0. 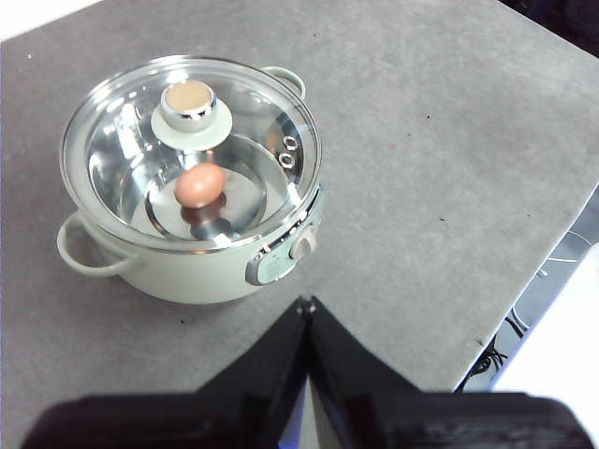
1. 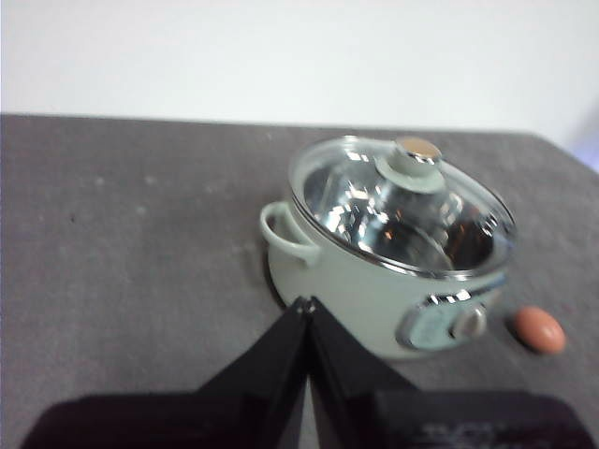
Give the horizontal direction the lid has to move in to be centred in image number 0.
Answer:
right
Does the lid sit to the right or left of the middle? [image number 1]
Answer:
right
